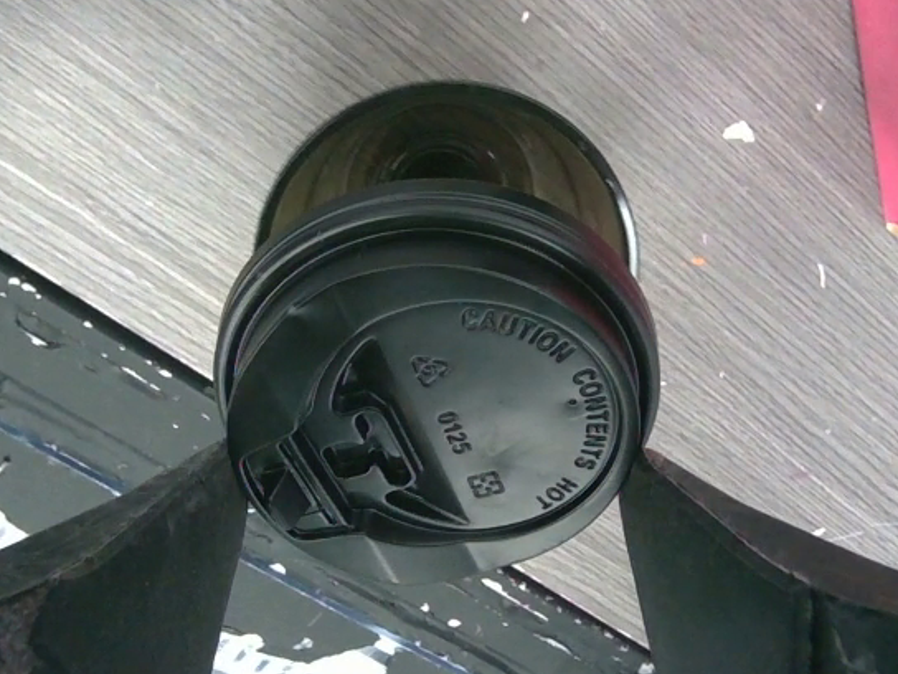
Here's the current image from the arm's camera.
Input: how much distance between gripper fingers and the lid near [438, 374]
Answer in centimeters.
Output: The lid near [438, 374] is located 2.9 cm from the end effector's fingertips.
